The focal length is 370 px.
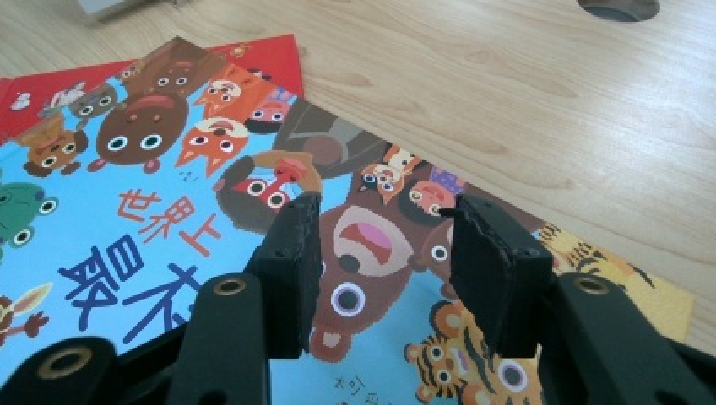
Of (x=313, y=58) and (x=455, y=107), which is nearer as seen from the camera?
(x=455, y=107)

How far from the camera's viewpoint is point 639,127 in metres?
0.183

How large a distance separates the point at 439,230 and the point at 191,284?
9.0cm

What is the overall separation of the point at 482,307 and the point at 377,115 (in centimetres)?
13.9

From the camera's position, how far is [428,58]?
0.728ft

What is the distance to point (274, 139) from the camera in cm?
16.3

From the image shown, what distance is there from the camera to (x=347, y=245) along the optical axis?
0.133m

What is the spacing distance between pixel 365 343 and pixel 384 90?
14.4cm

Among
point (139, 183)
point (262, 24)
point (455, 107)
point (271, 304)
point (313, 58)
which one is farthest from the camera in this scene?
point (262, 24)

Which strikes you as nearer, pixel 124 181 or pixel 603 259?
pixel 603 259

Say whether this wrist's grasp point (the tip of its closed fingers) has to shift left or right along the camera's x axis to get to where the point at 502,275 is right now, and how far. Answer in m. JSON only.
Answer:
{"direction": "right", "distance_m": 0.018}

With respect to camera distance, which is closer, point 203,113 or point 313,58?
point 203,113

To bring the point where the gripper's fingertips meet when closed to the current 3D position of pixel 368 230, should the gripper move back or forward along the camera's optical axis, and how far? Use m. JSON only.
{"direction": "forward", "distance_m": 0.023}

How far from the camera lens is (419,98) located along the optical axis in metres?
0.203

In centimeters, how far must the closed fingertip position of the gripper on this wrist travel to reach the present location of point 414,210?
3.0

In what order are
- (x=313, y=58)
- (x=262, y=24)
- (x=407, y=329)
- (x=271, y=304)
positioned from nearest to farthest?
(x=271, y=304), (x=407, y=329), (x=313, y=58), (x=262, y=24)

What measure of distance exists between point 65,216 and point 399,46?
0.196m

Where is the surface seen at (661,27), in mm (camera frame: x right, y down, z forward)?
(188, -108, 226)

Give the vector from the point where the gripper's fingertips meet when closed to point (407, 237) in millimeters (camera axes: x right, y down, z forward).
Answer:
(9, 6, 21)

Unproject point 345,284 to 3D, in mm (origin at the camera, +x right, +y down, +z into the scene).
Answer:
(-4, 28, 125)

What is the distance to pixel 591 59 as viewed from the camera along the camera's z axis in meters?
0.213

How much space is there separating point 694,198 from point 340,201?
0.155 m

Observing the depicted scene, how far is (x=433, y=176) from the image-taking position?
148 millimetres

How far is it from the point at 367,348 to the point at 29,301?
4.70 inches

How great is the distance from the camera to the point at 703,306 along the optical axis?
5.29 inches

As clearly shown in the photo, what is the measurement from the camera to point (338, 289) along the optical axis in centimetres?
12.4

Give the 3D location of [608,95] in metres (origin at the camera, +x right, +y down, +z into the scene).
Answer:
(0.135, -0.058, 0.196)
